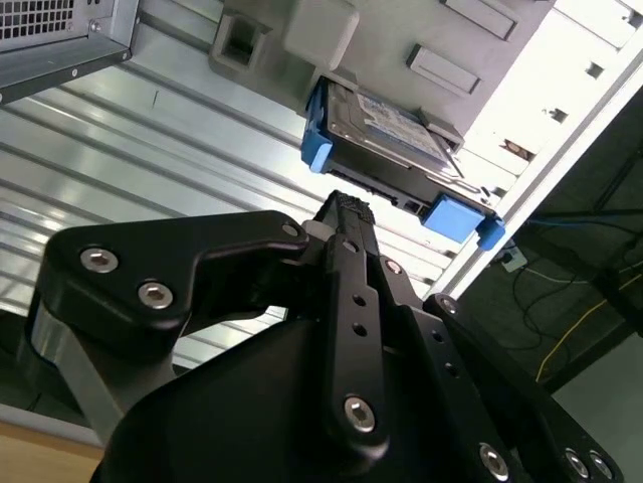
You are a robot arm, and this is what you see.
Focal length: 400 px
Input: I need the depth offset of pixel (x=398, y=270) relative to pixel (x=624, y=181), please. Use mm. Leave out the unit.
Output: -1072
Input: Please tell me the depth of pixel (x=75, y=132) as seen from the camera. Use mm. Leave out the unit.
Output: 354
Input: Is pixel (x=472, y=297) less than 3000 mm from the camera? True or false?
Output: True
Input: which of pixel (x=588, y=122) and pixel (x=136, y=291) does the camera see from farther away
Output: pixel (x=588, y=122)
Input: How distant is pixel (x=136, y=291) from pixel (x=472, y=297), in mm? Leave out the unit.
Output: 1560
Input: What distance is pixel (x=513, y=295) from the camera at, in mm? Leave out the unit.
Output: 1479
